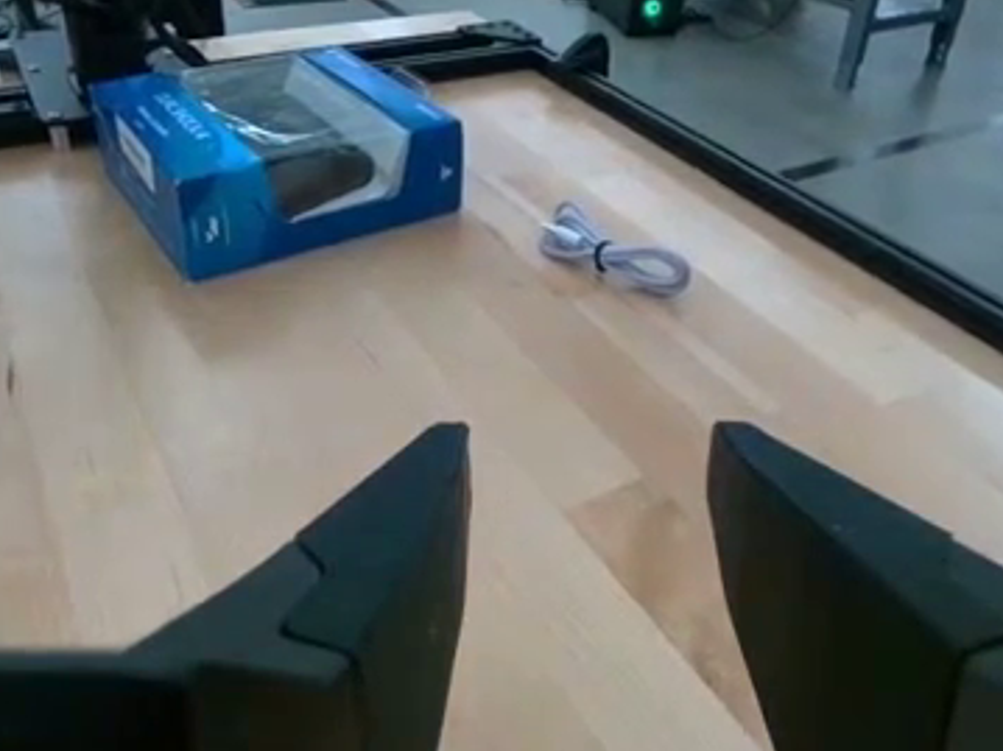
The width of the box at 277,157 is 8.4 inches.
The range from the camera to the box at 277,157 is 20.7 inches.
